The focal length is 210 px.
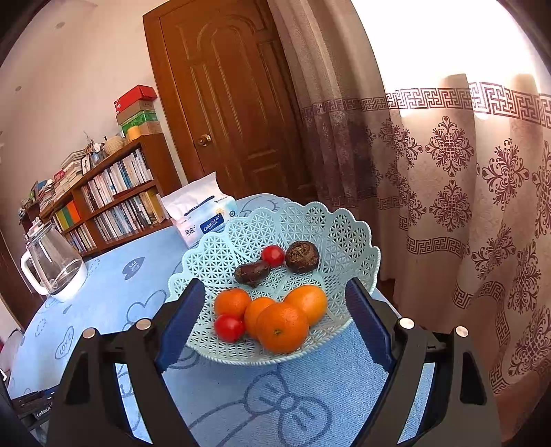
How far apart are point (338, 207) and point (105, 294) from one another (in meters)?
0.863

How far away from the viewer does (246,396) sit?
0.425ft

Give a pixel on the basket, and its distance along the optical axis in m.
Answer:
(344, 234), 0.224 m

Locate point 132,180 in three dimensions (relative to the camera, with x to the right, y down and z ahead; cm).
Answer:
(-86.3, -27.5, 106.4)

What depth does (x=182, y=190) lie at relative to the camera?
0.378 metres

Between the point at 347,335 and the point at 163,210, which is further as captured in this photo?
the point at 163,210

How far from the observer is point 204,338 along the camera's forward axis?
16.0 centimetres

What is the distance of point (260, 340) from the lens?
137mm

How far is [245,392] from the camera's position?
13.3cm

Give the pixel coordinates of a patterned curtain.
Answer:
[465,206]

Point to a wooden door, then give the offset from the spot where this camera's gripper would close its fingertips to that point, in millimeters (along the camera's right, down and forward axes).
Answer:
(234,103), offset (-223, -731, 924)

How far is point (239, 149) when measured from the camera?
1175mm

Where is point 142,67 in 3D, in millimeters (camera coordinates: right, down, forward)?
(-854, -1028, 884)

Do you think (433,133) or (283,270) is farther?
(433,133)

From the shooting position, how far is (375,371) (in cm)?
11.9

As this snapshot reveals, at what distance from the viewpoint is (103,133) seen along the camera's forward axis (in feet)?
3.224

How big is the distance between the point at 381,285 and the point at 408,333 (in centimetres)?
103.1

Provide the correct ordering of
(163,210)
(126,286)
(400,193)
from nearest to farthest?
(126,286) < (400,193) < (163,210)

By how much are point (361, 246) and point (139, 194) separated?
1.285 m

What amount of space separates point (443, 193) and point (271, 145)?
0.958 metres
